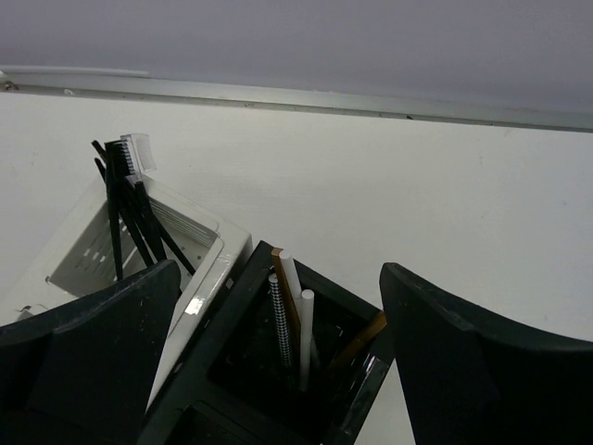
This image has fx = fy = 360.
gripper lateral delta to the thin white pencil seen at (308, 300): right: 1.4 centimetres
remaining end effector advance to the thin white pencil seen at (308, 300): 2.4 centimetres
